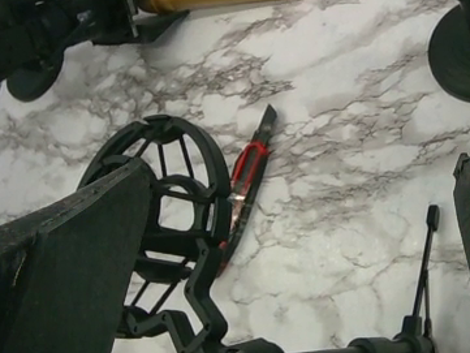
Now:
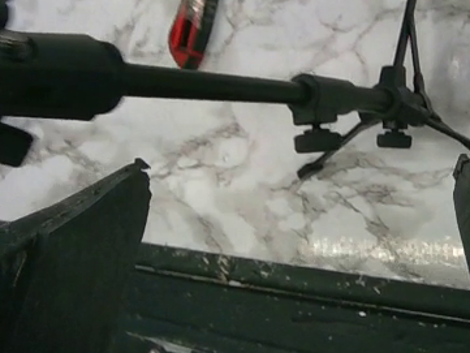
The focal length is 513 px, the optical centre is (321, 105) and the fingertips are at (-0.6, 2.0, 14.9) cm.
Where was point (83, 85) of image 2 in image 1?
out of view
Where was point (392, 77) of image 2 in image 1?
[412, 327]
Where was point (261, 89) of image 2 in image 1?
out of view
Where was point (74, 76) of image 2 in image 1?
out of view
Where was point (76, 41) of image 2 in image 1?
[262, 346]
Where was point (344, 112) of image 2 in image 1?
out of view
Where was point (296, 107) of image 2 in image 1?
out of view
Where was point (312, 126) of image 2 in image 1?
out of view
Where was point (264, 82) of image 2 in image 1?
out of view
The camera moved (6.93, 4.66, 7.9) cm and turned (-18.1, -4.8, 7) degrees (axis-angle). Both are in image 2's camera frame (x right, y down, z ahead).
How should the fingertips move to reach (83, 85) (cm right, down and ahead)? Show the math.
Match in image 1: out of view, so can't triangulate
Depth by eye ≈ 13.3 cm
Right of the camera = (x - centre x) * depth / focal length = (83 - 321) * 13.3 / 513 = -6.2 cm
Down from the camera = (y - centre y) * depth / focal length = (85 - 105) * 13.3 / 513 = -0.5 cm
Offset = (right, down, depth) - fingertips = (-6.2, -0.5, 13.3) - (-0.6, 2.0, 14.9) = (-5.6, -2.5, -1.6) cm
Between the fingers? no
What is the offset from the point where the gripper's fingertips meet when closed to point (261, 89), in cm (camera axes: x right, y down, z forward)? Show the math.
Match in image 1: out of view, so can't triangulate
Depth by eye ≈ 20.6 cm
Right of the camera = (x - centre x) * depth / focal length = (261 - 321) * 20.6 / 513 = -2.4 cm
Down from the camera = (y - centre y) * depth / focal length = (89 - 105) * 20.6 / 513 = -0.6 cm
Offset = (right, down, depth) - fingertips = (-2.4, -0.6, 20.6) - (-0.6, 2.0, 14.9) = (-1.8, -2.6, 5.7) cm
Between the fingers? no
